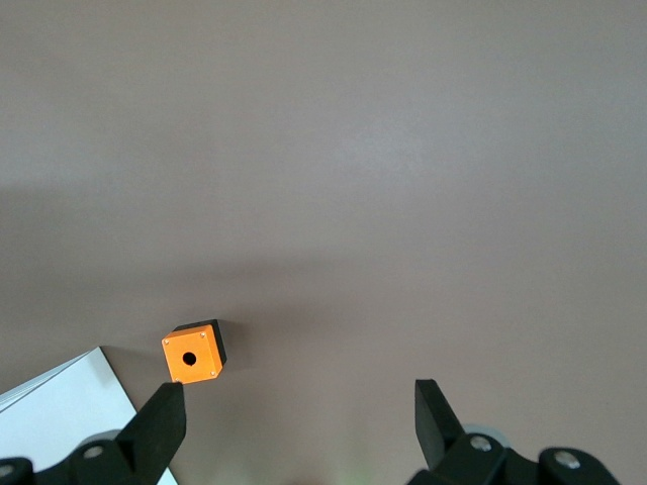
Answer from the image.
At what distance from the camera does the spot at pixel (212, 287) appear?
Approximately 654 mm.
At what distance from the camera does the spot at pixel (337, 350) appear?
Approximately 666 mm.
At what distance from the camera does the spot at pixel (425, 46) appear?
Approximately 596 mm.
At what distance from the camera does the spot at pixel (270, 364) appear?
Approximately 671 mm.
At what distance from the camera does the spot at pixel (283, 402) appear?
Approximately 681 mm.
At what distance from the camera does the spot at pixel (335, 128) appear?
Approximately 615 mm.
